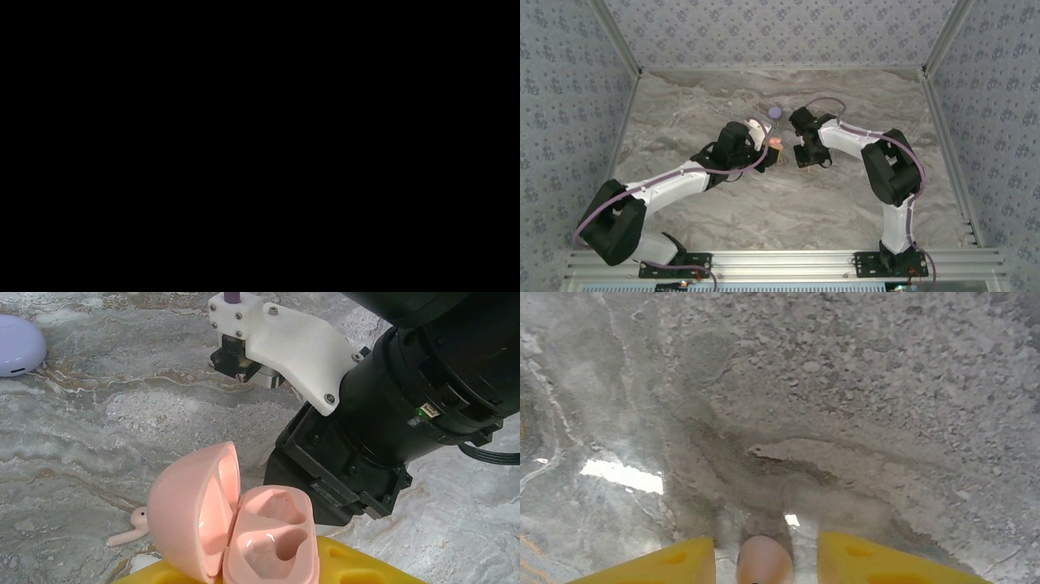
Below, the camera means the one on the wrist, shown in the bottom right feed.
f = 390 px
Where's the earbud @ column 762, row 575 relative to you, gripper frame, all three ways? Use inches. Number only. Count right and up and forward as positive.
[+0.0, -0.1, -0.2]
